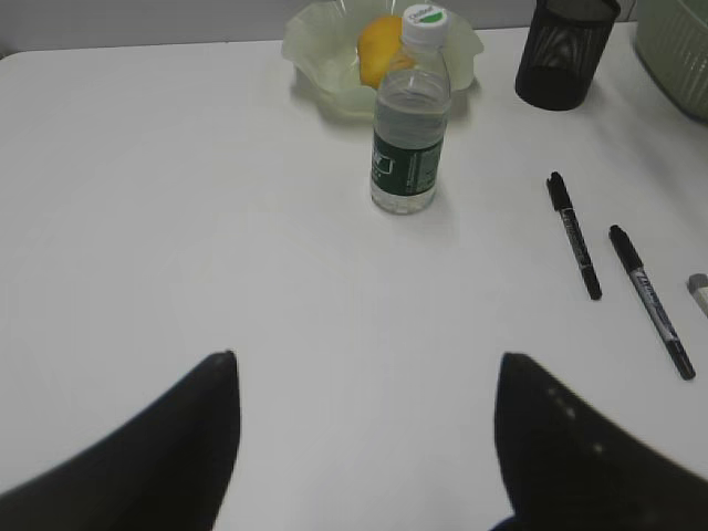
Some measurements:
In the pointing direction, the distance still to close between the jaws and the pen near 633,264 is 315 millimetres.
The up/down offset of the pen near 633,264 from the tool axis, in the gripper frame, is 100 millimetres down.
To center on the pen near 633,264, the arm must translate right.
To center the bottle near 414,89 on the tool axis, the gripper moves 39 millimetres to the right and 40 millimetres up.
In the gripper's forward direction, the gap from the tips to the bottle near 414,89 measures 316 millimetres.
